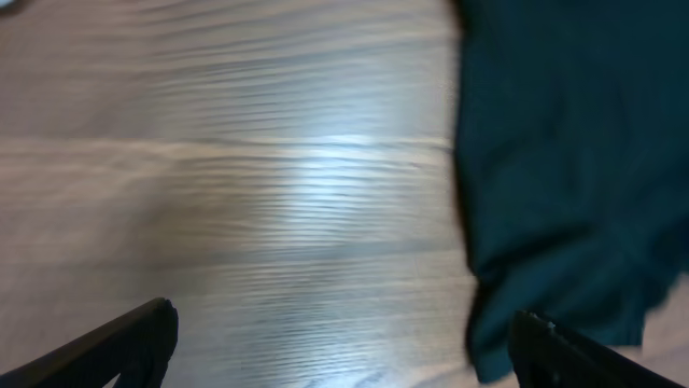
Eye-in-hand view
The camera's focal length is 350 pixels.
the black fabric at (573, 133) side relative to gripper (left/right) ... right
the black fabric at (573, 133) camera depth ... 26.5 cm
